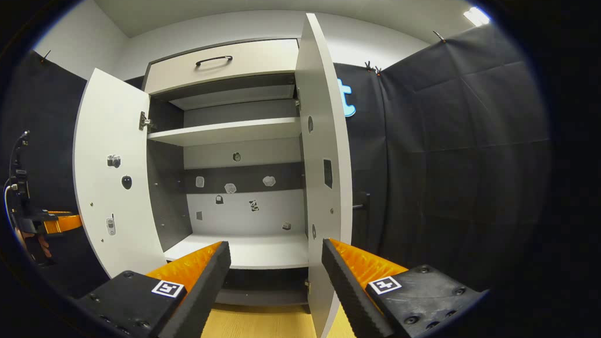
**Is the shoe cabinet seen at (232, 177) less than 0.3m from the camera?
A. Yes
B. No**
B. No

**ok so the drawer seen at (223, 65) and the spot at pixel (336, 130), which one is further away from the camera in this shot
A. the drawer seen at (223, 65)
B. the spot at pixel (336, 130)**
A. the drawer seen at (223, 65)

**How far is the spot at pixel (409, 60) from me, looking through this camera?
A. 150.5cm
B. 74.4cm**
B. 74.4cm

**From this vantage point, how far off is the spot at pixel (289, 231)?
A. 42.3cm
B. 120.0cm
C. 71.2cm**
C. 71.2cm

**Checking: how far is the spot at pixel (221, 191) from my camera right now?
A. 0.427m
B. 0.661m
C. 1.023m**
B. 0.661m

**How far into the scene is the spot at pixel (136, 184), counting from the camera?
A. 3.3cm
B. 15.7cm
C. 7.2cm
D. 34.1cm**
D. 34.1cm

